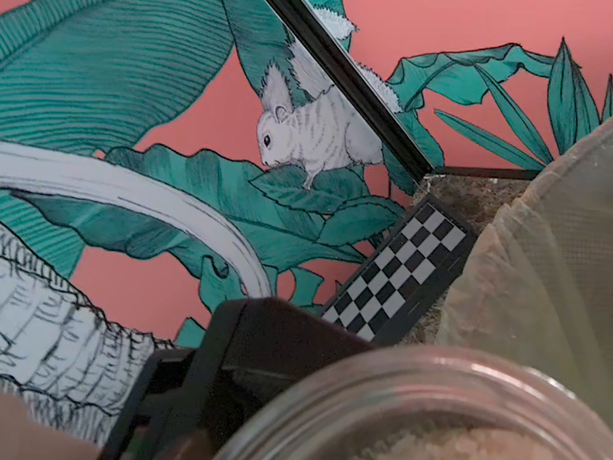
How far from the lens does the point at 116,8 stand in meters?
0.660

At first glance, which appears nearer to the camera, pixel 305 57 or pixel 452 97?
pixel 452 97

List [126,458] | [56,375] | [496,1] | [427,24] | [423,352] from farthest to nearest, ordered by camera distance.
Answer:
[56,375], [427,24], [496,1], [126,458], [423,352]

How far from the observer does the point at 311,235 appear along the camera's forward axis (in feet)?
2.710

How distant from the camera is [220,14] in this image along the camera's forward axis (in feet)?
2.350

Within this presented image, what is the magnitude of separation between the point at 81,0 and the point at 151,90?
11.4 centimetres

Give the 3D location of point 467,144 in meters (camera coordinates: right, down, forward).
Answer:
(0.248, -0.120, 0.764)

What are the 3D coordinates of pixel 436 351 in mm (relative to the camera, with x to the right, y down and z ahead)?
(21, 18, 85)

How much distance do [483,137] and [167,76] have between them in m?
0.431

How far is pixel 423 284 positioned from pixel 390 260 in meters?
0.079

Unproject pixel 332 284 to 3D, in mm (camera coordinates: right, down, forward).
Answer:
(49, 78, 856)

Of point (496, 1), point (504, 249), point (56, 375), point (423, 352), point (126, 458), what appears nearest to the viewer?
point (423, 352)

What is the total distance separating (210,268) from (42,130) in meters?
0.245

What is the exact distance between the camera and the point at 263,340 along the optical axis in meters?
0.140

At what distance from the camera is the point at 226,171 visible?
0.749 metres

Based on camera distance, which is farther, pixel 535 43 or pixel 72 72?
pixel 72 72

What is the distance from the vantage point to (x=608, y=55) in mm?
473

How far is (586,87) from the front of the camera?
1.717 feet

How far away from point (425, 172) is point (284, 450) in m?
0.836

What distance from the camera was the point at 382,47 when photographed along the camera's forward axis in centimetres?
71.1

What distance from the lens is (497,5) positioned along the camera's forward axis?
0.520 metres

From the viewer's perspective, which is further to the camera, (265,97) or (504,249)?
(265,97)

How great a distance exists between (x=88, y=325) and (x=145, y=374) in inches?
23.02
